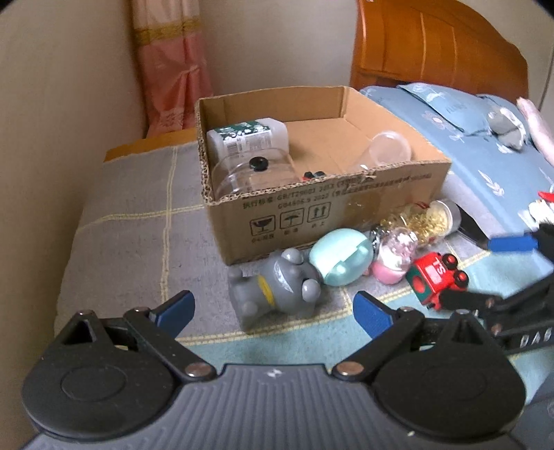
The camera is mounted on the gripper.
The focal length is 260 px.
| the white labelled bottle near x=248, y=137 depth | 265 millimeters |
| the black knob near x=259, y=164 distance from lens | 189 millimeters |
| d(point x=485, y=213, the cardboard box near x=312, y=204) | 299 millimeters |
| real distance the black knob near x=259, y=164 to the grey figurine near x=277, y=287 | 91 millimeters |
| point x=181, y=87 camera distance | 731 millimeters |
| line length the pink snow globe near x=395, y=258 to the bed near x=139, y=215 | 268 millimeters |
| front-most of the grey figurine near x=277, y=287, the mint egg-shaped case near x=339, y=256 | the grey figurine |
